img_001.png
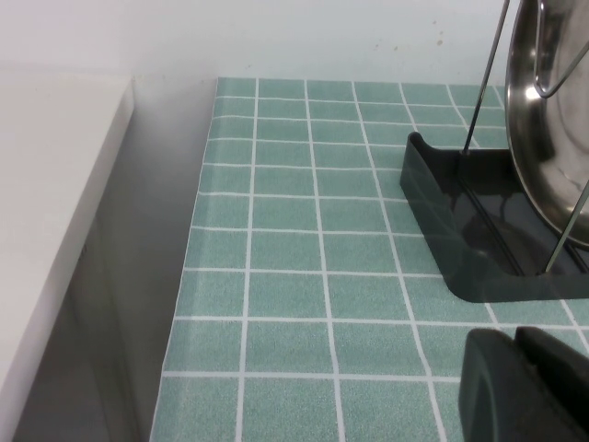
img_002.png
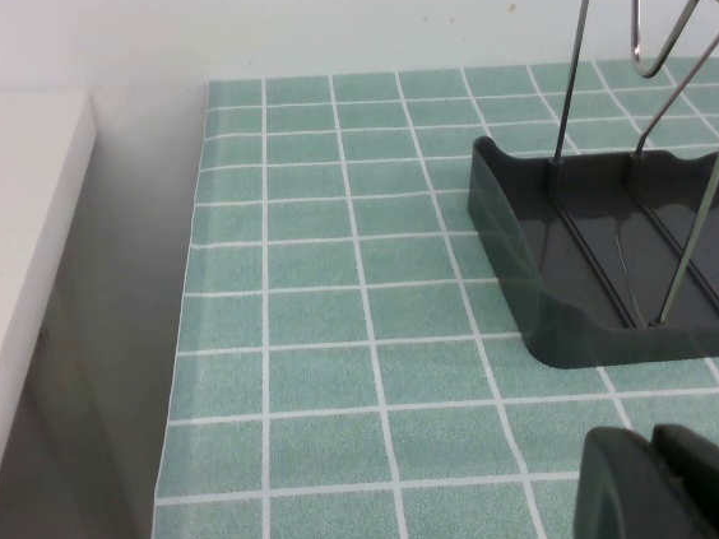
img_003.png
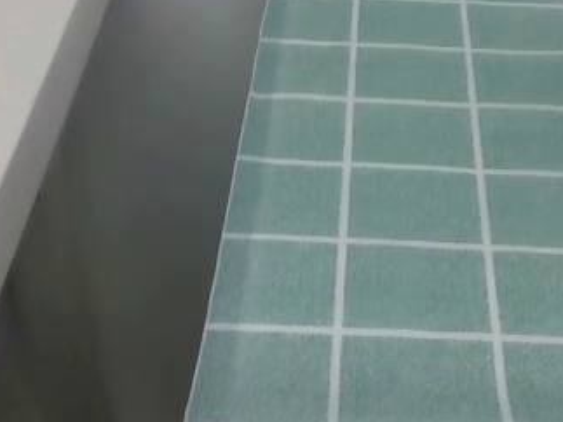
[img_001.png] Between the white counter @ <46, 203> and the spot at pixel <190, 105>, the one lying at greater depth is the spot at pixel <190, 105>.
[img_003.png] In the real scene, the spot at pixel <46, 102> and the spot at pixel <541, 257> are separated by 0.220 m, point to point.
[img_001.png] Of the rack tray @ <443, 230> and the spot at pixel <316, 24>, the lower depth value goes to the rack tray @ <443, 230>.
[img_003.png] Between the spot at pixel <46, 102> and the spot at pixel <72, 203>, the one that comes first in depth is the spot at pixel <46, 102>.
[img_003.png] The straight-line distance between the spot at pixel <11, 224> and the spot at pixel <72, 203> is 0.338 m.
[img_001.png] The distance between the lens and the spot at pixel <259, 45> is 0.577 m.
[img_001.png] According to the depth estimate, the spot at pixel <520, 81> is 0.439 m from the camera.
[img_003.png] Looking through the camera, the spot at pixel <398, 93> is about 0.437 m away.
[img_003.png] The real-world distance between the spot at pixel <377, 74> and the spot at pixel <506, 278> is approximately 0.128 m.
